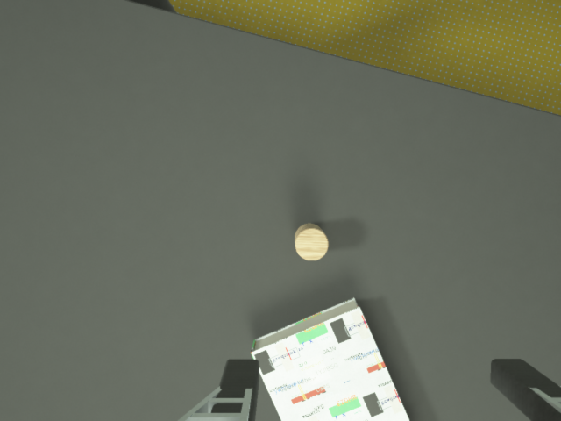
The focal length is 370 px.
Relative to the end effector, the surface at (123,88) falls on the left.
Measured along the approach axis, the fingertips are short of the cylinder by 0.248 m.
The photo places the book at a depth of 0.376 m.
Comparing the surface at (416,342) with the surface at (147,12), the fingertips are nearer to the surface at (416,342).
Measured along the approach axis, the fingertips are short of the surface at (123,88) by 0.303 m.
